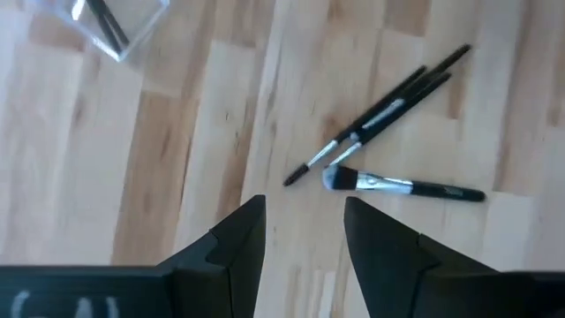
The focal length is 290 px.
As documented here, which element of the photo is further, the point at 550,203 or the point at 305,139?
the point at 550,203

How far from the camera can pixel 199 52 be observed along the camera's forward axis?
22.2cm

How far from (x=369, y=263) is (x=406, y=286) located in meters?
0.018

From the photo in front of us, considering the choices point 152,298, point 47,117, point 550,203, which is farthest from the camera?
point 550,203

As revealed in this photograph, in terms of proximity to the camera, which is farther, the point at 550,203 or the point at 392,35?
the point at 550,203

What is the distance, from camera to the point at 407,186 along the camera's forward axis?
0.778 ft

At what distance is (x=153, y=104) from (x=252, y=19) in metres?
0.103

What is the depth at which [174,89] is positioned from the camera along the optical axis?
0.718 feet

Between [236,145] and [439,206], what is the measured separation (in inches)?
7.17

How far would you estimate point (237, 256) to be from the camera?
0.062 meters

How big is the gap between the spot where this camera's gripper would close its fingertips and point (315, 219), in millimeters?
128

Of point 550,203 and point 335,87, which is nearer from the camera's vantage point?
point 335,87

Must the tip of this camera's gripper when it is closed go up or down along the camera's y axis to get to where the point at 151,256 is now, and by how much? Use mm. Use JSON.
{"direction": "down", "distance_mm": 53}

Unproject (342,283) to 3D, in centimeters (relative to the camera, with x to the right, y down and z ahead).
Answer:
(4.9, 10.1, 23.6)

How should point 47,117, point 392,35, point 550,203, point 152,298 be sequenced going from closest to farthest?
point 152,298
point 47,117
point 392,35
point 550,203

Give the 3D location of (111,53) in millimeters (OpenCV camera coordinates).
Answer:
(-130, -81, 213)

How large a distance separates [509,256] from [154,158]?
1.050 ft

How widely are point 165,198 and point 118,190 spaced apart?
3.4 cm

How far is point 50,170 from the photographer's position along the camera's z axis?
20.7 centimetres

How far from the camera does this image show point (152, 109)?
21.7cm

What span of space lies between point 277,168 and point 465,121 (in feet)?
0.568

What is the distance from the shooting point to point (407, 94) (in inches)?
9.53

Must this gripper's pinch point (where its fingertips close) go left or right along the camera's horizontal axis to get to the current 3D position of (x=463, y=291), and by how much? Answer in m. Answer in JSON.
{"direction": "right", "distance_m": 0.020}

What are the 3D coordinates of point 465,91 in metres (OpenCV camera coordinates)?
(0.161, -0.062, 0.252)

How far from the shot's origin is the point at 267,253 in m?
0.228

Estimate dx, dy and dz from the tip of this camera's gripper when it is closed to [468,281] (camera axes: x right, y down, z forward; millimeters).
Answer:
(20, 1, -63)

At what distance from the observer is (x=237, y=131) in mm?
225
